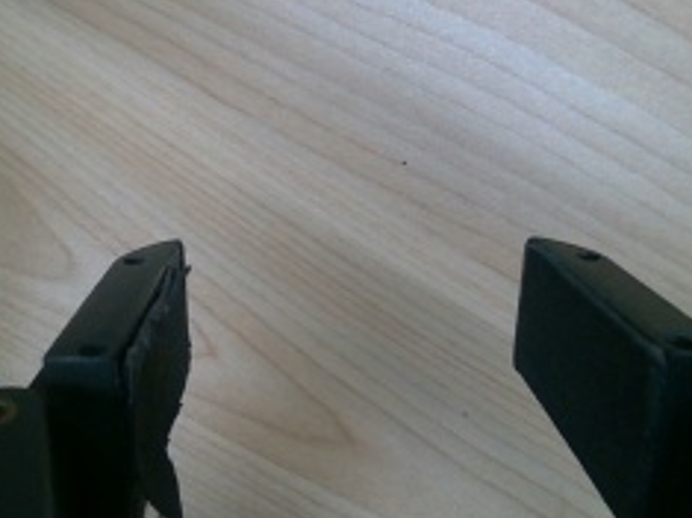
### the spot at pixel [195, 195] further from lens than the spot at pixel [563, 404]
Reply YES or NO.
YES

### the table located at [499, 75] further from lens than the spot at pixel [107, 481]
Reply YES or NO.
YES

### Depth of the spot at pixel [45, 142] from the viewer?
15 cm

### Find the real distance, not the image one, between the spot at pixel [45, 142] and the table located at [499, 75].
11 cm

